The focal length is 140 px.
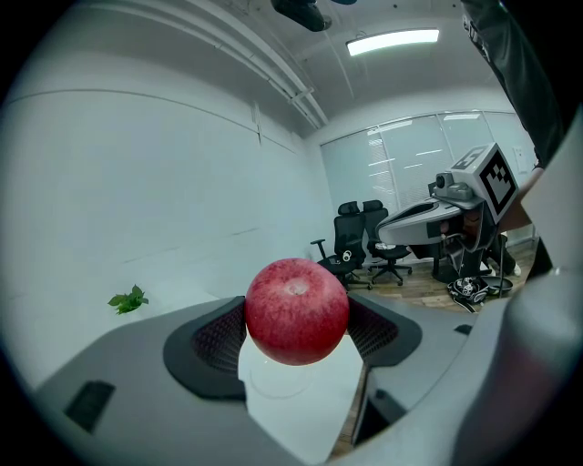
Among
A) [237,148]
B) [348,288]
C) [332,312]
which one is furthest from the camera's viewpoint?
[348,288]

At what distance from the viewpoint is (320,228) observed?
2.366 m

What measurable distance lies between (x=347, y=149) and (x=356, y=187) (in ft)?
2.214

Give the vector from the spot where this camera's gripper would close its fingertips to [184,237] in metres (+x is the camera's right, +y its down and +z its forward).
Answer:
(-0.647, -0.033, 0.581)

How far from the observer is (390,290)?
4.585 feet

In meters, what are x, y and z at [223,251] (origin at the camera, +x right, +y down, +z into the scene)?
(-0.486, 0.127, 0.904)

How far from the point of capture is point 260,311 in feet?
0.214

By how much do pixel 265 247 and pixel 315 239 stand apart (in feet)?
3.611

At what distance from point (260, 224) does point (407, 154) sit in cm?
233.9

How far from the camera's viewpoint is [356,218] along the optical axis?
171.7cm

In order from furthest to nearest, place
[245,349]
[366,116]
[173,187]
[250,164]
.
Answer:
[366,116] → [250,164] → [173,187] → [245,349]

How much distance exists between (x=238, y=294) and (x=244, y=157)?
117.9 cm

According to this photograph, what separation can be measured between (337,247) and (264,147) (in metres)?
1.579

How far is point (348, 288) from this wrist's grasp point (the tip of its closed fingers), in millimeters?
1718

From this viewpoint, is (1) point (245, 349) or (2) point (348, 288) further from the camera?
(2) point (348, 288)

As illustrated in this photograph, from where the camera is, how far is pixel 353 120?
1.812 m

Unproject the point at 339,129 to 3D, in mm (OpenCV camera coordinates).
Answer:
(802, -1799, 1977)

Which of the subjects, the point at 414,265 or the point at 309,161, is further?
the point at 309,161

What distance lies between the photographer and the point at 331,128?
2.044 m

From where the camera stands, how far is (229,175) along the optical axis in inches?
38.78

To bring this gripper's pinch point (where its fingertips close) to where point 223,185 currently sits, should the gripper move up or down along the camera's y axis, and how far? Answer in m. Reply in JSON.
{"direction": "up", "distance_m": 0.420}

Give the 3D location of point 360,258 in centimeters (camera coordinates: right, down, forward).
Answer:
(79.2, 28.8, 151.0)

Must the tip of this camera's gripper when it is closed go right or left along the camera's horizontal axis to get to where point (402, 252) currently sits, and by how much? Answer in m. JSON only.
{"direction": "right", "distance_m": 1.344}

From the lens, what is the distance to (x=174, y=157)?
632mm

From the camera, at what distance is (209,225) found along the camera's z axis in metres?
0.837

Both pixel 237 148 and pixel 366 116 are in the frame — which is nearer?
pixel 237 148

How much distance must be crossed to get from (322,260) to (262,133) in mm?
1729
